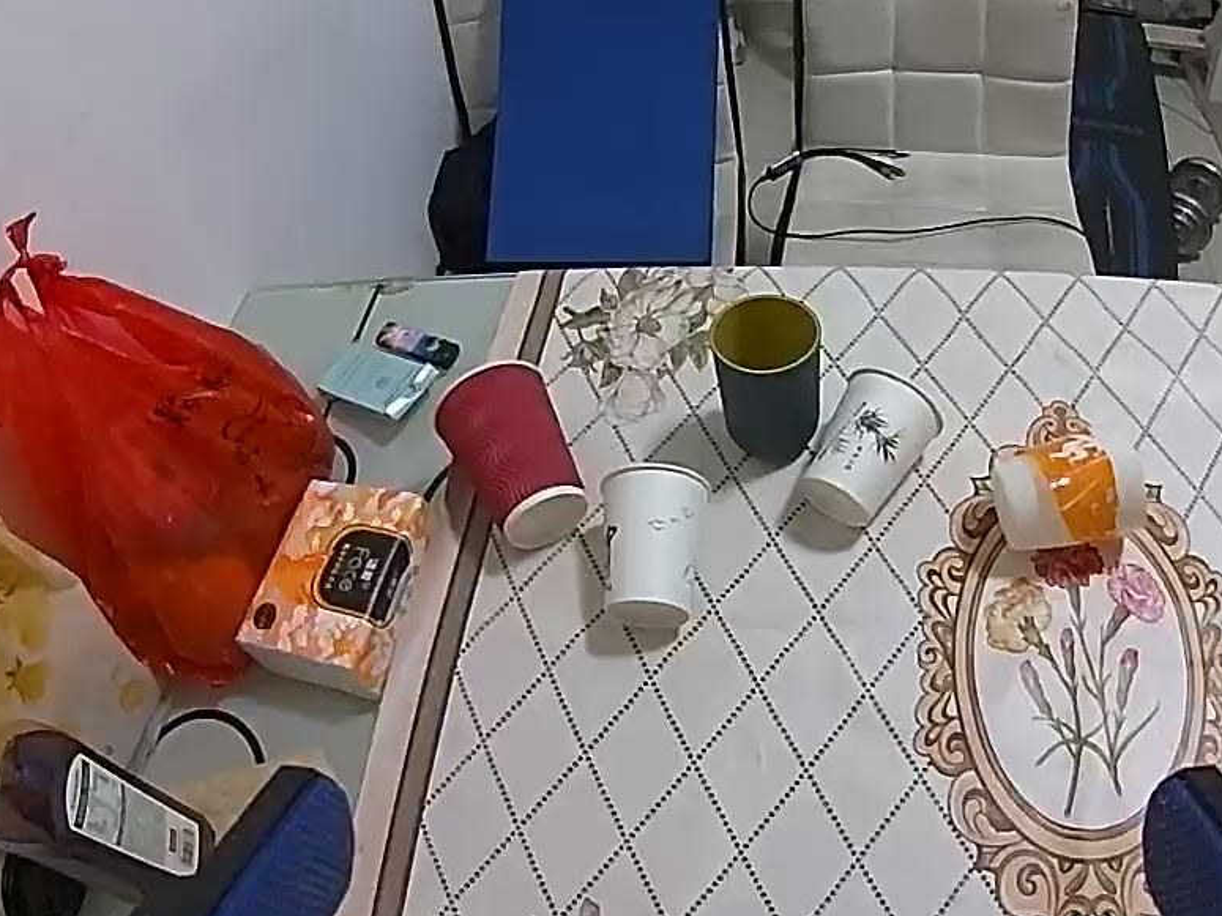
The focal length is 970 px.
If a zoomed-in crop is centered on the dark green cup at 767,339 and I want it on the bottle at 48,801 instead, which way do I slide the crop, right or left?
left
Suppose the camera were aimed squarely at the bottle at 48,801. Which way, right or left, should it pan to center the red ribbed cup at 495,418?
right
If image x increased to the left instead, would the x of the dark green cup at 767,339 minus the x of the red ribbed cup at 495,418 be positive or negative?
negative
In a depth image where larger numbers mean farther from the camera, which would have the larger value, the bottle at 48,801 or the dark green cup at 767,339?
the dark green cup
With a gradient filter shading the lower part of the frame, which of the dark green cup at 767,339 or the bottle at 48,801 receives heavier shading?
the bottle
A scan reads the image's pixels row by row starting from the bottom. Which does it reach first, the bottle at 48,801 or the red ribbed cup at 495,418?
the bottle
